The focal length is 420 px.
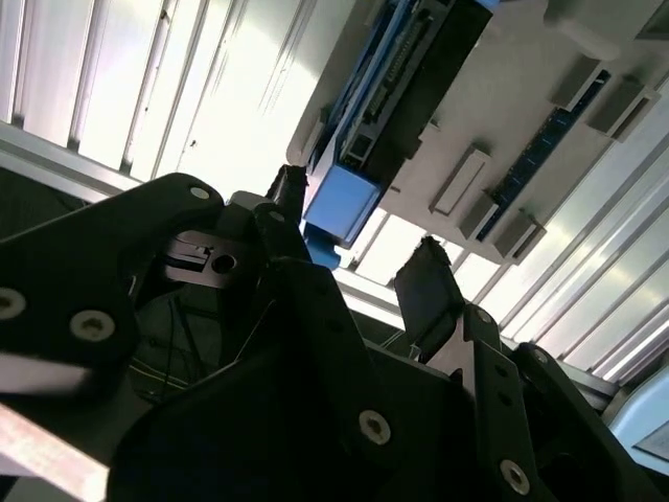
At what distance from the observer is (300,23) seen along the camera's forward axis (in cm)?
27.2

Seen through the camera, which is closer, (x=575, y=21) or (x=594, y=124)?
(x=575, y=21)

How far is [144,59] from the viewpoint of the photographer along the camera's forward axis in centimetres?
28.2

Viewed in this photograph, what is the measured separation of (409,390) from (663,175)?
352mm

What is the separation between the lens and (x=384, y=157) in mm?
157

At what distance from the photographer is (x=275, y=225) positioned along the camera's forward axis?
11.0cm

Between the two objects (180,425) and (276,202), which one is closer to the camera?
(180,425)

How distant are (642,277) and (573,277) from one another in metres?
0.062

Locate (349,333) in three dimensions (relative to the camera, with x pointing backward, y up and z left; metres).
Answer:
(-0.080, -0.016, -0.003)

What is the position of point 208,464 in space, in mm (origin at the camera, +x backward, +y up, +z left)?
(-57, -30, 17)

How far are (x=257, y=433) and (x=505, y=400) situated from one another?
0.053 m

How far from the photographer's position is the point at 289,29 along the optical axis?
0.274 meters

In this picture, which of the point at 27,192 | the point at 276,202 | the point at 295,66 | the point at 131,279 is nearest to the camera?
the point at 131,279

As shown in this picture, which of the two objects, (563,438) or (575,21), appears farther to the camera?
(575,21)

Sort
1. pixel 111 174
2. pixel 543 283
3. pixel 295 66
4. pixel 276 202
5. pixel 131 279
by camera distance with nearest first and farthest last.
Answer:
pixel 131 279
pixel 276 202
pixel 295 66
pixel 111 174
pixel 543 283

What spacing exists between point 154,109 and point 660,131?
1.228 ft

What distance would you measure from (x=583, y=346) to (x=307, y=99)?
1.162ft

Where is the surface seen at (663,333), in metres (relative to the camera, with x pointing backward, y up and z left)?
(-0.400, -0.082, -0.323)

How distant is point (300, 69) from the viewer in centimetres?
28.6

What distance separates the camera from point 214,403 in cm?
6.5

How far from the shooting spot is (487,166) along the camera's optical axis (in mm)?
302

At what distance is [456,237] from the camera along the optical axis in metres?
0.341

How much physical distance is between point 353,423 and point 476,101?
0.910ft
